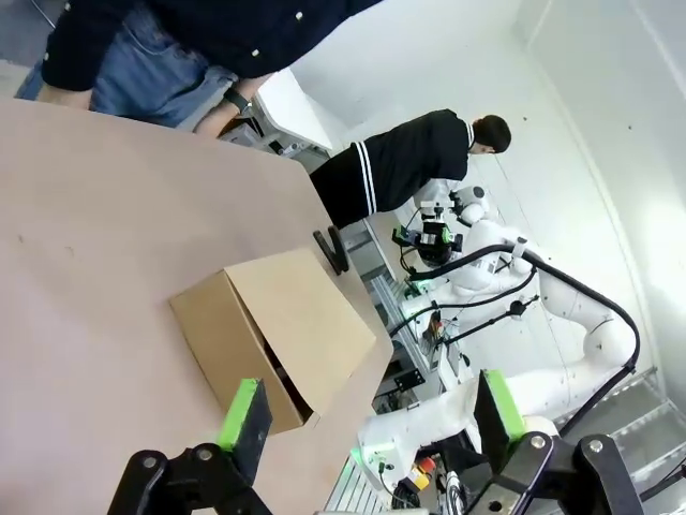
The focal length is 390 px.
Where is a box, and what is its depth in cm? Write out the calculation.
Pixel: (270, 319)
Edges: (240, 264), (321, 415)
Span in the image = √((321 − 240)² + (415 − 264)²) = 171 px
Actual span ≈ 18.7 cm
Depth = focal length × actual span ÷ span in the image = 390 × 18.7 ÷ 171 = 42.6 cm
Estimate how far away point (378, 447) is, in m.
0.877
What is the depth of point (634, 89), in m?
1.756
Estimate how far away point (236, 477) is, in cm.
8.6
